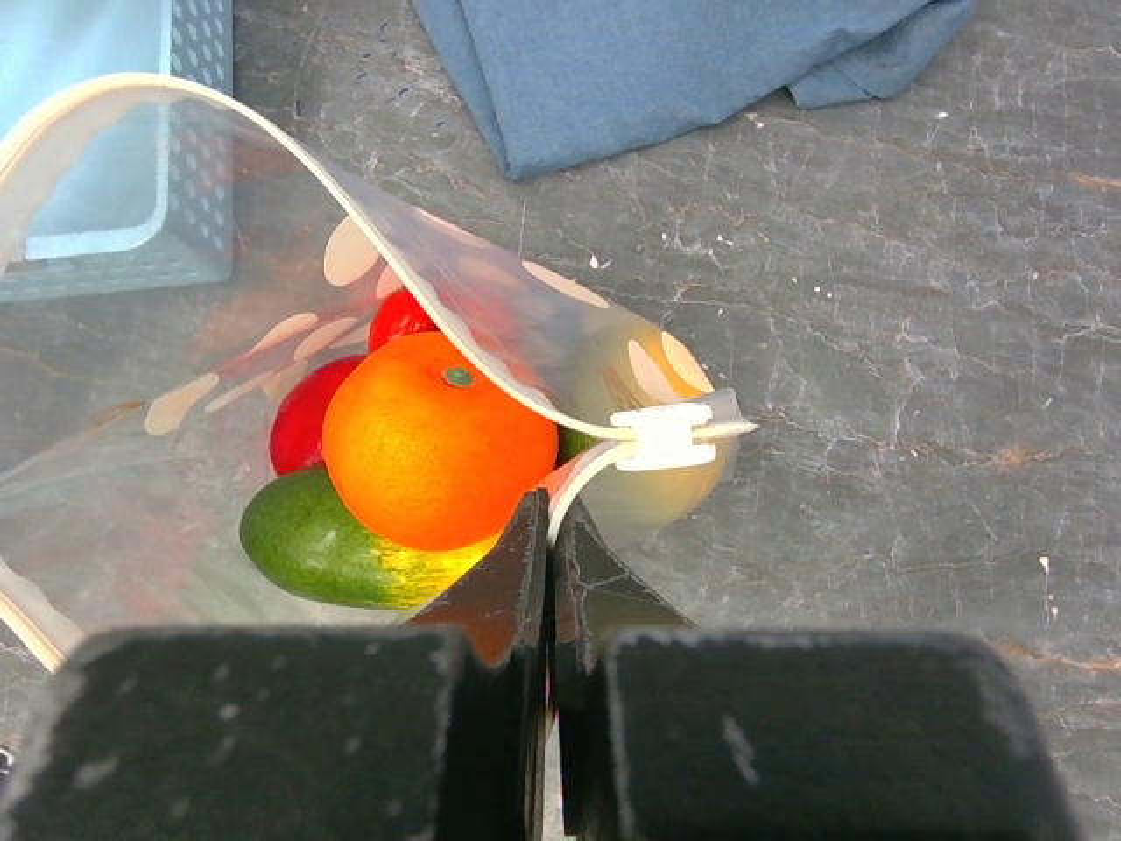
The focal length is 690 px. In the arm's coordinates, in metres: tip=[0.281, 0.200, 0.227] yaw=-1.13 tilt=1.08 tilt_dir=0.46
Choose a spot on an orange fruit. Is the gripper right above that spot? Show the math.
Orange fruit: pixel (433, 454)
Where the gripper would land: (569, 531)
Offset right in the image ≈ -0.038 m
Offset up in the image ≈ 0.018 m
Image right, in the arm's axes = (cos(yaw), sin(yaw)) = (cos(-1.13), sin(-1.13)) = (0.427, -0.904)
Image up, in the arm's axes = (-sin(yaw), cos(yaw)) = (0.904, 0.427)
Move = offset right × image right + offset up × image up = -0.038 × (0.427, -0.904) + 0.018 × (0.904, 0.427) = (0.000, 0.042) m
Target = tip + move = (0.281, 0.200) + (0.000, 0.042) = (0.281, 0.242) m
Distance to move = √(0.000² + 0.042²) = 0.042 m
Lined up (within 0.02 m)? 0.042 ≥ 0.02, so no
